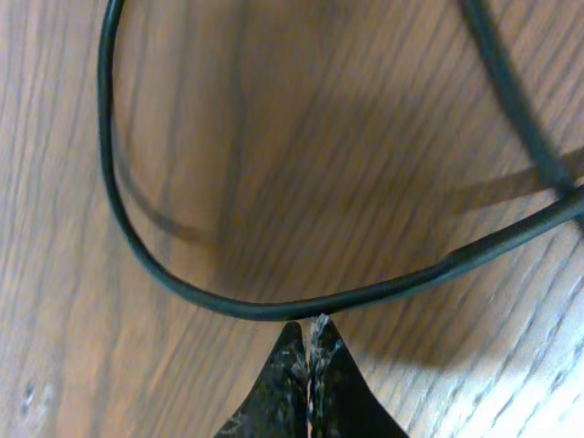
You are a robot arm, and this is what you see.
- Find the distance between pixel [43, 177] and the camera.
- ~16.2 cm.
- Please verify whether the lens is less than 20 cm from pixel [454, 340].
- Yes.
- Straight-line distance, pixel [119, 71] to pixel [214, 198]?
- ~6.0 cm.
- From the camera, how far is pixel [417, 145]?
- ~10.4 cm.
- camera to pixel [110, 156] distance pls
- ~14.5 cm.
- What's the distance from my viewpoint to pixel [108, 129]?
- ~14.5 cm.
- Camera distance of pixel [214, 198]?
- ~13.1 cm.
